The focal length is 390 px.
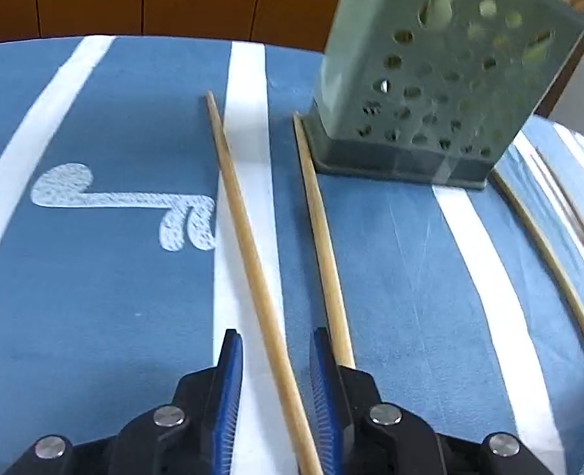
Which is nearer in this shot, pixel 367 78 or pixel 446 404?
pixel 446 404

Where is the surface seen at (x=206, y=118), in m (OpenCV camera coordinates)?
(-0.053, -0.075, 0.235)

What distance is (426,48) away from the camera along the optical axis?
16.6cm

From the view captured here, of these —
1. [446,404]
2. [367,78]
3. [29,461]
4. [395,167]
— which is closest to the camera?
[29,461]

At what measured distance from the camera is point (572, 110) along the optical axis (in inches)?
60.12

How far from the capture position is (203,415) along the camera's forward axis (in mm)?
72

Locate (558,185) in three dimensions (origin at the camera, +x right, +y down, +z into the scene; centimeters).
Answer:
(24.7, -4.9, 30.1)

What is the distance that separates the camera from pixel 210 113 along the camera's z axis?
23.5cm

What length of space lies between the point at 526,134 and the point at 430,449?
15.45 inches

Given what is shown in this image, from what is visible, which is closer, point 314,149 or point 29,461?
point 29,461

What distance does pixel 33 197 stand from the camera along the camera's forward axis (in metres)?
0.167

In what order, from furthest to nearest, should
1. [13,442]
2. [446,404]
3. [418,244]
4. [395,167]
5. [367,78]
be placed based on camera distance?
[395,167] → [418,244] → [367,78] → [446,404] → [13,442]

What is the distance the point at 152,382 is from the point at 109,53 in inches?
10.43

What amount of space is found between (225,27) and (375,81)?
123.8 cm

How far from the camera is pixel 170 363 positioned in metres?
0.135

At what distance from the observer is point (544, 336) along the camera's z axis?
18.2 cm

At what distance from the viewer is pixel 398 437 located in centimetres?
6.8

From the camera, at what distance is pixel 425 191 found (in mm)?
237

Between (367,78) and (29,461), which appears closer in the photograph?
(29,461)

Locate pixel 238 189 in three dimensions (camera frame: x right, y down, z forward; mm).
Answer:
(-27, -24, 195)

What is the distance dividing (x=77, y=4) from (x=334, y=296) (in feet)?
4.493

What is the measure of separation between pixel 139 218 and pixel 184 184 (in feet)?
0.104

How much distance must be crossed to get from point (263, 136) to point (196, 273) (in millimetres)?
109
